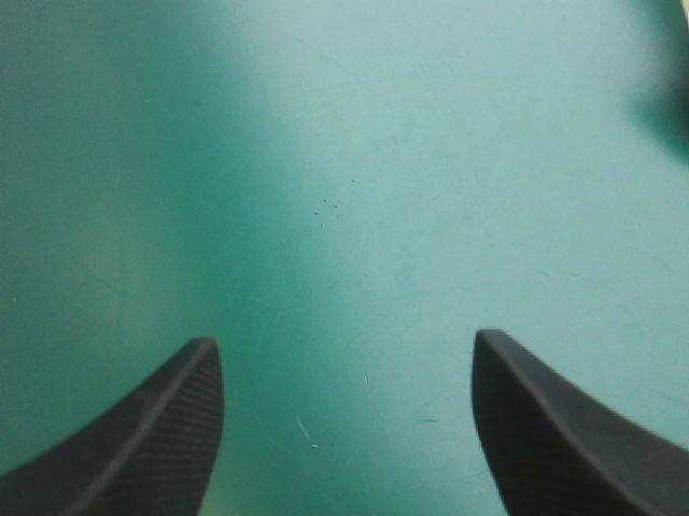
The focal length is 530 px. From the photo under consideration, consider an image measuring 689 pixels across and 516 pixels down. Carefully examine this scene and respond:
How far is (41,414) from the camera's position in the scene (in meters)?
0.377

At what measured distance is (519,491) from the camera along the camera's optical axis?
0.094 m

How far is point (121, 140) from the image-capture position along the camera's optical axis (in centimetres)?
48.3

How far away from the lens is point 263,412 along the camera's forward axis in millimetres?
359

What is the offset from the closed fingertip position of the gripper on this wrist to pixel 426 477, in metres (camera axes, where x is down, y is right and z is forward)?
(0.120, 0.052, 0.210)

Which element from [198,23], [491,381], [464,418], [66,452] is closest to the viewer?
[66,452]

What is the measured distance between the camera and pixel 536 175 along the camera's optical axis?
418mm

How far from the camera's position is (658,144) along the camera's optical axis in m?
0.418

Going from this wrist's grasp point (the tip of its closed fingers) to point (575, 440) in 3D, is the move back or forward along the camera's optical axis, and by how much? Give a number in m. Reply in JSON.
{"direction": "back", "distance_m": 0.047}

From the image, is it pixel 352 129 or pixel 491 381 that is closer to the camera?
pixel 491 381

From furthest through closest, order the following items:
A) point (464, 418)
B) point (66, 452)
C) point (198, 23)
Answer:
point (198, 23)
point (464, 418)
point (66, 452)

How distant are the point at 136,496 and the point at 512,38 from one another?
0.499 metres

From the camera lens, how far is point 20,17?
1.899 ft

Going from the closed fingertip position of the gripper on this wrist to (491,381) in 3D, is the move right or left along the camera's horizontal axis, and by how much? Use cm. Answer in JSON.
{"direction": "right", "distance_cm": 2.8}

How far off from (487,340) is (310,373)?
27.6 cm

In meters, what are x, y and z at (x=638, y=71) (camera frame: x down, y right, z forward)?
(-0.135, 0.251, 0.453)

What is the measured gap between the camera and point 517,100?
454mm

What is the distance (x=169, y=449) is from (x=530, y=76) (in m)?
0.455

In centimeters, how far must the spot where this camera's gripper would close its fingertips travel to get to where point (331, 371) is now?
25.5

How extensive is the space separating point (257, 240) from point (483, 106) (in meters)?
0.222

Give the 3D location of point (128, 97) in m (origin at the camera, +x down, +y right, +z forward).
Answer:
(-0.127, -0.200, 0.507)

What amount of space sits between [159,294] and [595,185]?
1.124 ft

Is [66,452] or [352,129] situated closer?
[66,452]

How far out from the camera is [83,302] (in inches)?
16.25

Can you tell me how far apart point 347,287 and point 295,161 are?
12.4cm

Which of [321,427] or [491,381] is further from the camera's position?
[321,427]

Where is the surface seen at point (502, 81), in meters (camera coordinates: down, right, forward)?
(-0.131, 0.141, 0.466)
